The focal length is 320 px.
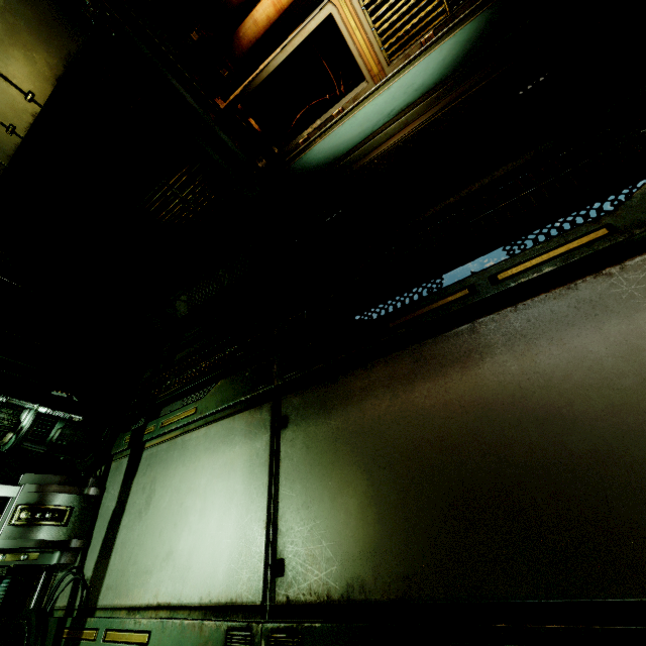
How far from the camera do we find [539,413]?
1.60 metres

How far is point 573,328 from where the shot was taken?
1688 millimetres

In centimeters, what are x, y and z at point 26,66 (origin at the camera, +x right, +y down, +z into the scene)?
(-296, -257, 323)

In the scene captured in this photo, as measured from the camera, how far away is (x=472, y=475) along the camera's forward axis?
1640 millimetres

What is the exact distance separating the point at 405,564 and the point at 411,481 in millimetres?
383

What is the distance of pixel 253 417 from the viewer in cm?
284

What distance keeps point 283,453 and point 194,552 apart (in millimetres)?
1050

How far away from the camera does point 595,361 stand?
1565 mm

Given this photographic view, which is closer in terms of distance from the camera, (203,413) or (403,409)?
(403,409)

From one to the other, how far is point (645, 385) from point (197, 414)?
336cm

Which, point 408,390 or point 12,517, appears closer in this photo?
point 408,390

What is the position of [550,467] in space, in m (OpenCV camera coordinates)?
(1.04, 0.66, 1.47)

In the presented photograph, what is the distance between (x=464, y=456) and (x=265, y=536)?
1438 mm

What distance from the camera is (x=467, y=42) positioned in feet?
9.38

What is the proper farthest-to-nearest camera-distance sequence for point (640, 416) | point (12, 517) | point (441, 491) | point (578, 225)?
point (12, 517) → point (578, 225) → point (441, 491) → point (640, 416)

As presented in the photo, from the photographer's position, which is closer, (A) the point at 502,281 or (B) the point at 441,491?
(B) the point at 441,491

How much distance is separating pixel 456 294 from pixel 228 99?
342 cm

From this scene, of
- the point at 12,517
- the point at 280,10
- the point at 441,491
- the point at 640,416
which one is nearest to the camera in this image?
the point at 640,416

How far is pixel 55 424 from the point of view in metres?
3.75

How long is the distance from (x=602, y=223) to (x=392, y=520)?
2026 millimetres

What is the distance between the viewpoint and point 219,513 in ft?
8.32

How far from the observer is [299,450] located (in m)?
2.37

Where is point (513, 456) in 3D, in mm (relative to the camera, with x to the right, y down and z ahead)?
(929, 653, 1577)
